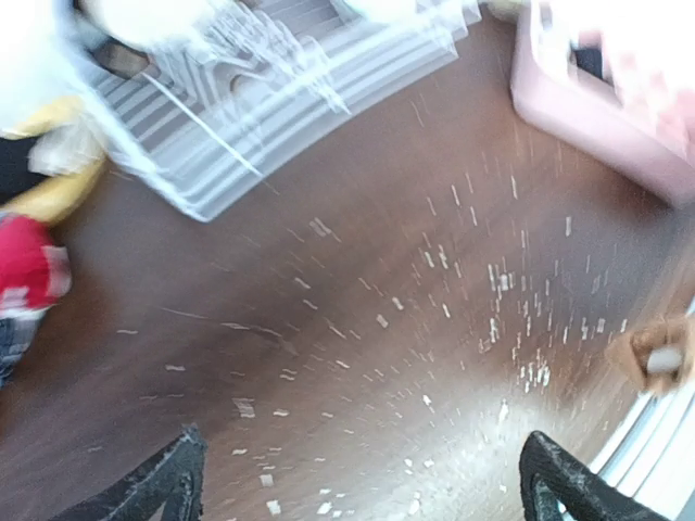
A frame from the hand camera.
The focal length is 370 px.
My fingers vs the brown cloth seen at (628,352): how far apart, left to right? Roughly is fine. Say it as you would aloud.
right: fifteen centimetres
